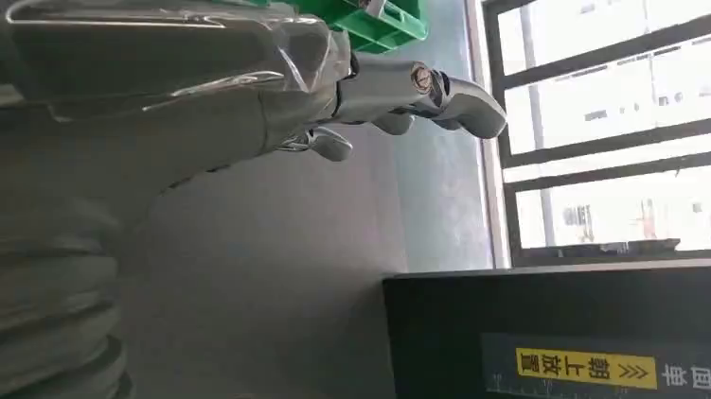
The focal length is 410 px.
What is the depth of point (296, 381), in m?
0.218
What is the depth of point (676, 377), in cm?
20.6
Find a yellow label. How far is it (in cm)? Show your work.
Pixel: (573, 366)
Edges: (585, 382), (588, 352)
Apparent span = sqrt((588 - 585)^2 + (382 - 352)^2) = 30 px
True span: about 1.7 cm
Depth = focal length * true span / apparent span = 410 * 1.7 / 30 = 23.2 cm
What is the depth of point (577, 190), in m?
1.125
